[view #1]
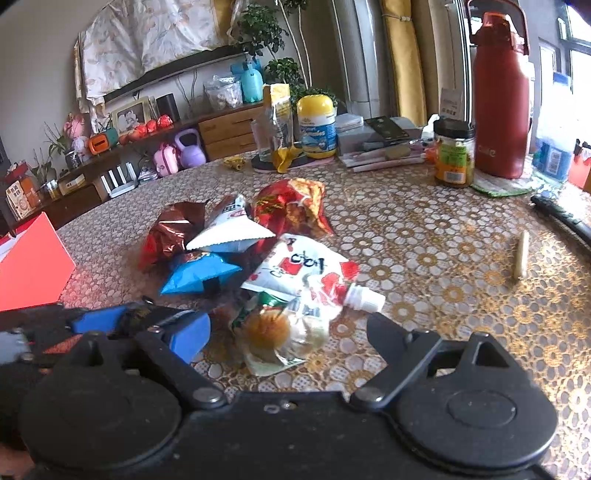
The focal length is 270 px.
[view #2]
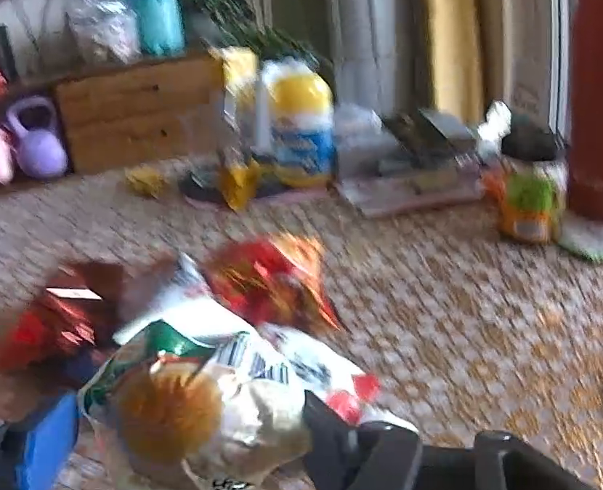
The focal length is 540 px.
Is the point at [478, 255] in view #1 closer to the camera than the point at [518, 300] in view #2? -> yes
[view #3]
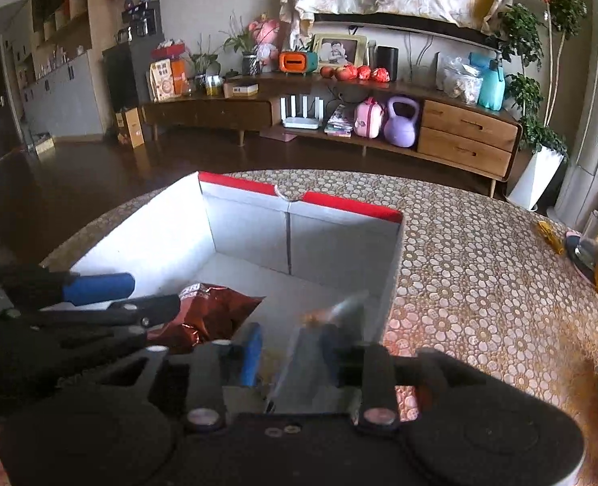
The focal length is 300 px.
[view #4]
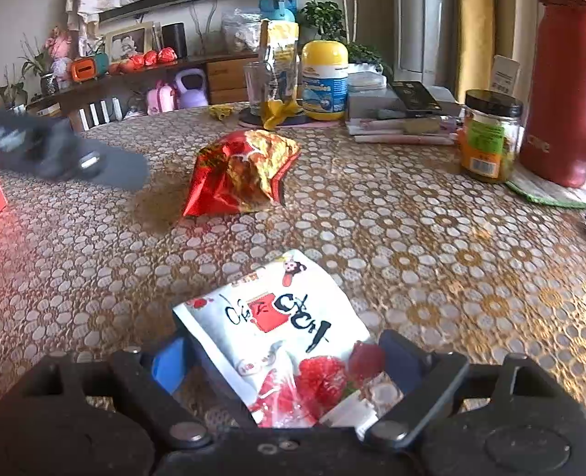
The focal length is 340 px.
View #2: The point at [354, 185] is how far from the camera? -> 52.9 cm
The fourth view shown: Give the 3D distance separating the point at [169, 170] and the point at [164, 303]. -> 20.0 cm
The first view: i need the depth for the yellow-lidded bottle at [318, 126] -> 41.2 cm
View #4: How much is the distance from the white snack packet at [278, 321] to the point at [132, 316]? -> 11.1 cm
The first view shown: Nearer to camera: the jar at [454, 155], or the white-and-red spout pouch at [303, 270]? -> the white-and-red spout pouch
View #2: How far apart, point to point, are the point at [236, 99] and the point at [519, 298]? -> 29.9 cm
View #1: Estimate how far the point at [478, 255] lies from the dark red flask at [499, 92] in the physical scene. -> 25.8 cm
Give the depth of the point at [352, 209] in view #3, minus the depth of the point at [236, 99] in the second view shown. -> -24.5 cm
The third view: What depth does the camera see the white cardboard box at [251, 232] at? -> 30.4 cm
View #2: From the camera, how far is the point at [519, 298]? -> 36.6 cm
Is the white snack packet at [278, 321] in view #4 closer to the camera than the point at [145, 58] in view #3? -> yes
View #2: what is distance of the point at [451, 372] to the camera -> 30.6 cm
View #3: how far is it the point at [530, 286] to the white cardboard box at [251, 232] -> 35.3 cm
